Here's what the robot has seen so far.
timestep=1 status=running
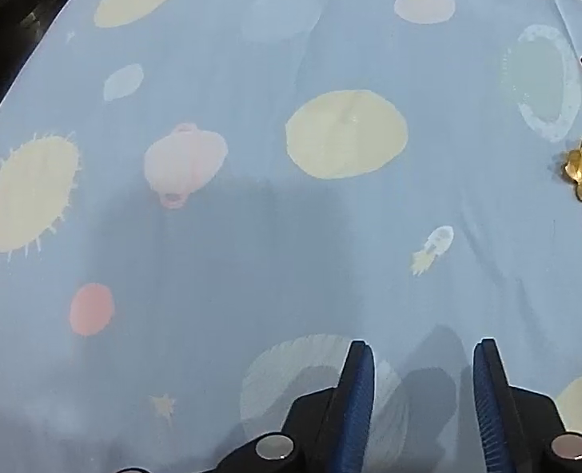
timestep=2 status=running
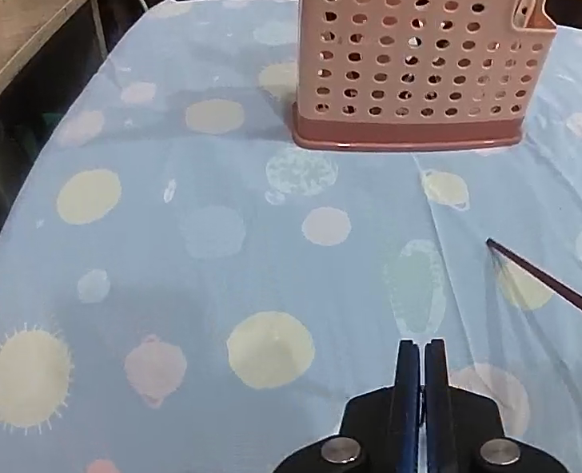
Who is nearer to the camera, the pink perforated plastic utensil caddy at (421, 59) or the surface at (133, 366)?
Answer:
The nearer to the camera, of the pink perforated plastic utensil caddy at (421, 59) and the surface at (133, 366), is the surface at (133, 366).
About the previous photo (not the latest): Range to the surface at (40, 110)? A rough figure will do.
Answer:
The distance between the camera and the surface at (40, 110) comes out to 23 centimetres.
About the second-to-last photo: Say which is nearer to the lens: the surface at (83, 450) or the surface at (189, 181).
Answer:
Comparing how far the surface at (83, 450) and the surface at (189, 181) are from the camera, the nearer is the surface at (83, 450).
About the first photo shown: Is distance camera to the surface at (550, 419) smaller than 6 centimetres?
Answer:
no
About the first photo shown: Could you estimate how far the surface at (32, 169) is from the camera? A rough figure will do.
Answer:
Measured from the camera, the surface at (32, 169) is 21 centimetres away.
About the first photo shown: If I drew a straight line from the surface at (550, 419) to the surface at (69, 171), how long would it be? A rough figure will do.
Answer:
As the crow flies, the surface at (550, 419) to the surface at (69, 171) is 20 centimetres.
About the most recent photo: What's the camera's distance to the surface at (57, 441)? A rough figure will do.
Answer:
The depth of the surface at (57, 441) is 23 centimetres.
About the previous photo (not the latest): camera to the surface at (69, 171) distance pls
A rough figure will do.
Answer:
From the look of it, the surface at (69, 171) is 20 centimetres from the camera.
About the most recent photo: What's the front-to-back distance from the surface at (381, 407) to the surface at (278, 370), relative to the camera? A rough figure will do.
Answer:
Subtracting the depth of the surface at (381, 407) from that of the surface at (278, 370) gives 15 centimetres.
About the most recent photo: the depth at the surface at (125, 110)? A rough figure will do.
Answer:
In camera coordinates, the surface at (125, 110) has a depth of 40 centimetres.
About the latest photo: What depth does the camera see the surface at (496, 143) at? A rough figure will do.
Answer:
The surface at (496, 143) appears at a camera distance of 36 centimetres.
